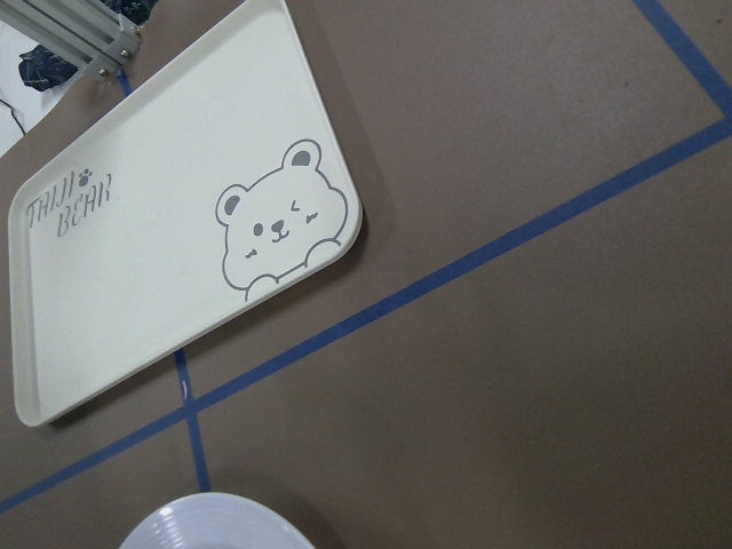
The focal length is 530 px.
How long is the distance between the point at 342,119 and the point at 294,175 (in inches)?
2.19

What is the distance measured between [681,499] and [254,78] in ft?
1.38

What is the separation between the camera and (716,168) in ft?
0.88

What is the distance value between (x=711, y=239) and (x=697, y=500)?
0.12 metres

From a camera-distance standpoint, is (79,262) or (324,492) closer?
(324,492)

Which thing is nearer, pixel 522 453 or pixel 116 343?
pixel 522 453

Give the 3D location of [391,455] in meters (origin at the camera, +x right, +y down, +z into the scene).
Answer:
(0.015, 0.110, 0.318)

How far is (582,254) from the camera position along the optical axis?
0.29 meters

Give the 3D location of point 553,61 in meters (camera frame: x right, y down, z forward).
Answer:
(0.114, -0.130, 0.326)

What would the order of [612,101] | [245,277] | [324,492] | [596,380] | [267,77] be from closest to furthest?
[596,380] < [612,101] < [324,492] < [245,277] < [267,77]

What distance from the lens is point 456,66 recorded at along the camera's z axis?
35.9cm

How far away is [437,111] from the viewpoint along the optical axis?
35.8 centimetres

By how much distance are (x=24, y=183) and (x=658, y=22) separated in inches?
25.51

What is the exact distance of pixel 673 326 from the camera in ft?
0.86

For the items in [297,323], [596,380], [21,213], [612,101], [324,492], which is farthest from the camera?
[21,213]

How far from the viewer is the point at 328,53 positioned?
0.42 m

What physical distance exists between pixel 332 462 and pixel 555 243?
0.629ft

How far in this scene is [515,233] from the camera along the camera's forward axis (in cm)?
31.2

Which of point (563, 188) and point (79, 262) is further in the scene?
point (79, 262)

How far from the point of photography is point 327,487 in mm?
333

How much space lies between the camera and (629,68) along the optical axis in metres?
0.30

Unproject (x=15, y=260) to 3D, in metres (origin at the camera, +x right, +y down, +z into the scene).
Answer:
(-0.382, -0.014, 0.573)

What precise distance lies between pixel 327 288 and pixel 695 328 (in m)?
0.22
